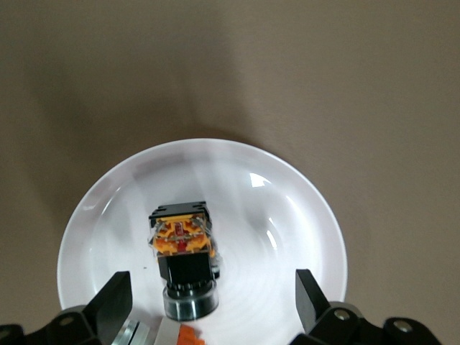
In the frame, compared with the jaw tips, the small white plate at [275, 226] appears higher.
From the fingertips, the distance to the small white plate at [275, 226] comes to 2.1 in.
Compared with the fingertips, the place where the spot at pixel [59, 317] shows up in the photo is lower.
